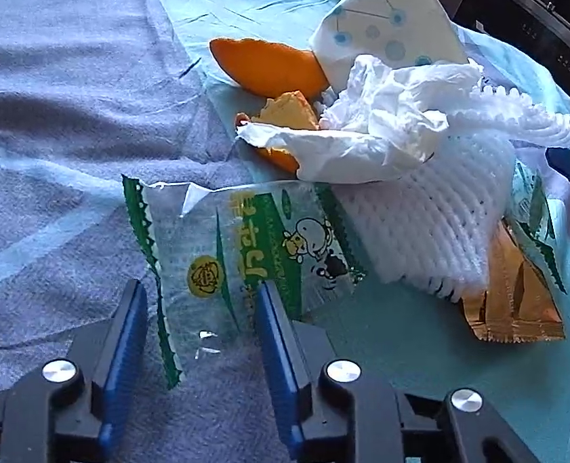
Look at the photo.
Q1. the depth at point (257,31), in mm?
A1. Approximately 262 millimetres

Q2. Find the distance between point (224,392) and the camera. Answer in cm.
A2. Approximately 11.7 centimetres

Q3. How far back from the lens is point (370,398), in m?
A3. Approximately 0.076 metres

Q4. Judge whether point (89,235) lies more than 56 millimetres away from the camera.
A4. Yep

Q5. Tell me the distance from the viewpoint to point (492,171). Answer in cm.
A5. Approximately 17.0 centimetres

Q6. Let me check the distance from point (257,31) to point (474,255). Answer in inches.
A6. Approximately 8.0 inches

